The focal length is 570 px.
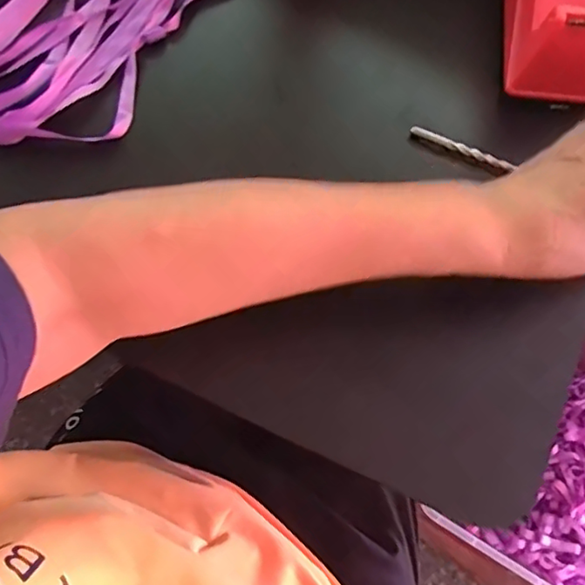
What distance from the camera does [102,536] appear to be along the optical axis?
28.8 centimetres

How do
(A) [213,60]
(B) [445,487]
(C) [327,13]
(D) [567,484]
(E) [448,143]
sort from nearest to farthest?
(B) [445,487]
(E) [448,143]
(A) [213,60]
(C) [327,13]
(D) [567,484]

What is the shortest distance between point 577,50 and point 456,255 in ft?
0.57

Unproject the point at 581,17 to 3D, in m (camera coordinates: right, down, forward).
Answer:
(0.171, -0.162, 0.339)

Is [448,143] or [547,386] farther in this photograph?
[448,143]

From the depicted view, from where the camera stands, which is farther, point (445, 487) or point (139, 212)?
point (445, 487)

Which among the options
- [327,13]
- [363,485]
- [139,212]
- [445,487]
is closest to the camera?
[139,212]

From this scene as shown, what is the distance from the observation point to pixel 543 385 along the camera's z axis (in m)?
0.33

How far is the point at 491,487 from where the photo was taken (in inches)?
12.43

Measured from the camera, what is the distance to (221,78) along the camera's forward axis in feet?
1.44

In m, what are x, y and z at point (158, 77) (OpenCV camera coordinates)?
(-0.097, -0.155, 0.411)

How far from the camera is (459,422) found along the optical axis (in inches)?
13.12

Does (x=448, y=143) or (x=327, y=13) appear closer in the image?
(x=448, y=143)

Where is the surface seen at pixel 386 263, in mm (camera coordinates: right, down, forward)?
(48, -14, 287)

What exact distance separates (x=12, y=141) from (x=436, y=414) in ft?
1.08

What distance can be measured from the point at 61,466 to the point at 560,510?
23.00 inches

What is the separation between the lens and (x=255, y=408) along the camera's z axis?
33.3 centimetres

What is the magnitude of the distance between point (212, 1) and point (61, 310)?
0.967 ft

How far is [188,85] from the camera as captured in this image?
1.389ft

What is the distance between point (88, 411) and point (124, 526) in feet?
0.97

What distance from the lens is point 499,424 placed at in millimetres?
328

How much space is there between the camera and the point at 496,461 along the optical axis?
1.053ft

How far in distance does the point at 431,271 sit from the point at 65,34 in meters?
0.32
